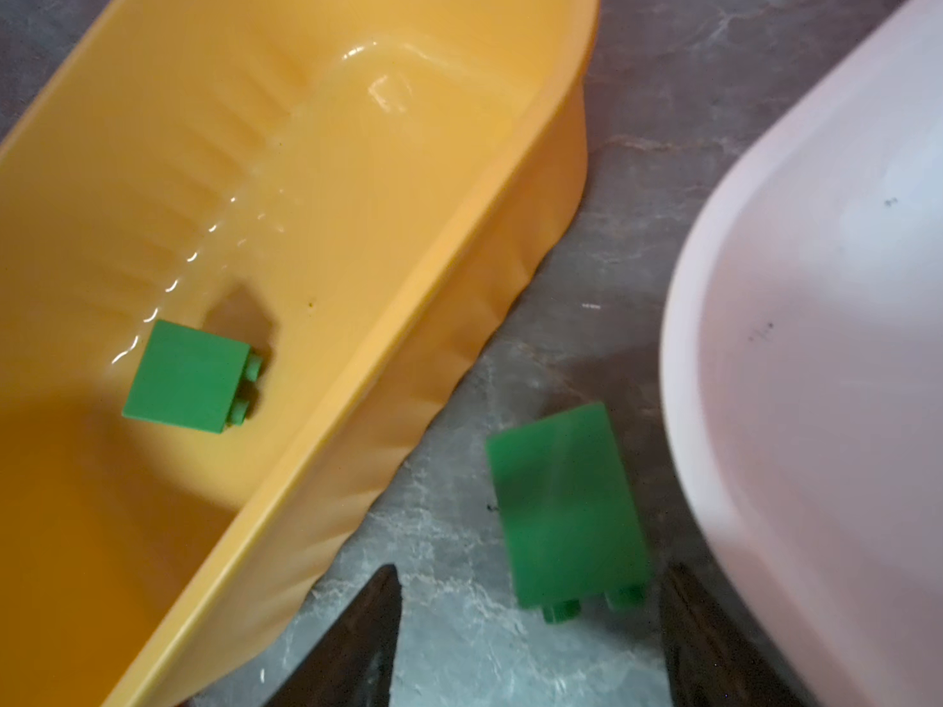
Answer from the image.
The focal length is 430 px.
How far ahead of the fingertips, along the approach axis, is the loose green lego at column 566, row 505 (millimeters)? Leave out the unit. 13
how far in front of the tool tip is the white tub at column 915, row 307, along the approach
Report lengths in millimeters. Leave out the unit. 43
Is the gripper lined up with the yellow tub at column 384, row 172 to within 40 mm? No.
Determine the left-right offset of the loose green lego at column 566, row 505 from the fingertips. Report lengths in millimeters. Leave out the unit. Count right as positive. 11
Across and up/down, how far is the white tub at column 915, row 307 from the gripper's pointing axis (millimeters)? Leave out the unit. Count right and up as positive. [105, 45]
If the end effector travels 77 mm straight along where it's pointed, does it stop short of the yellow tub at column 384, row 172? Yes.
